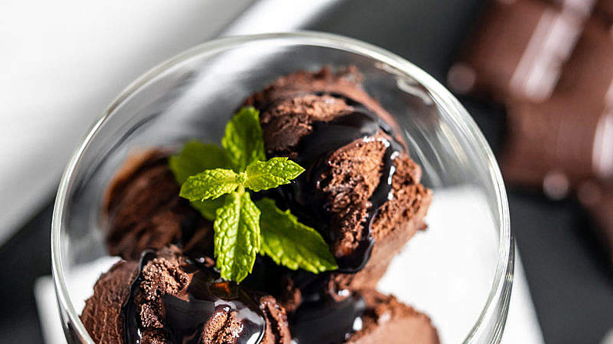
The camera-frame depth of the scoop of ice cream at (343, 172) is 257 millimetres.
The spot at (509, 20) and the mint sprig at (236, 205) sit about 166 millimetres from each other.
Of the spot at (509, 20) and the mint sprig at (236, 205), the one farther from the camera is the spot at (509, 20).
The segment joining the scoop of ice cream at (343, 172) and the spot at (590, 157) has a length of 144 millimetres.
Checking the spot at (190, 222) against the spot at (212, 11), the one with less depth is the spot at (190, 222).
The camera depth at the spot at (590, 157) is 379 millimetres.
